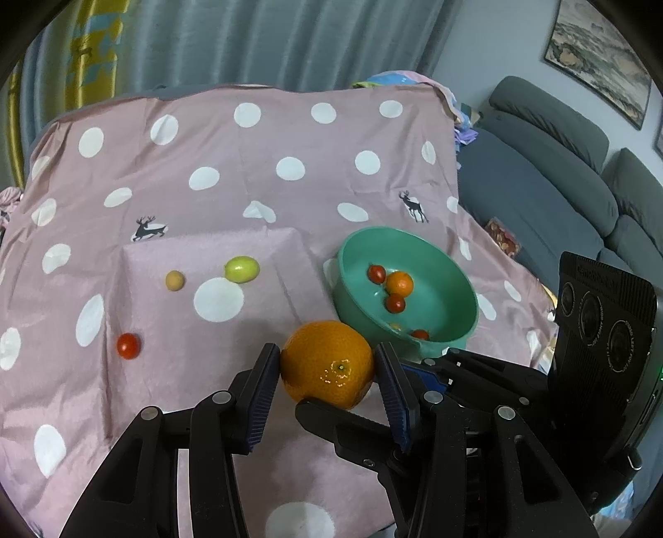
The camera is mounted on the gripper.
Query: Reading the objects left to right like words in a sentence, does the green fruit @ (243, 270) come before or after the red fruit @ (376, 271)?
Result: before
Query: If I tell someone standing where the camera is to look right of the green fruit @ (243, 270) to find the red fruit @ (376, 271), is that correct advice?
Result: yes
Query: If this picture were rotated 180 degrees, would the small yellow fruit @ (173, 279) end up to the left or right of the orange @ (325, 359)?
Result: right
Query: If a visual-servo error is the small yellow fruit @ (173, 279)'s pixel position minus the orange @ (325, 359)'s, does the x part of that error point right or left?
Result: left
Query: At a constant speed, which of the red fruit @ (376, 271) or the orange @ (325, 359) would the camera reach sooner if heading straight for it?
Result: the orange
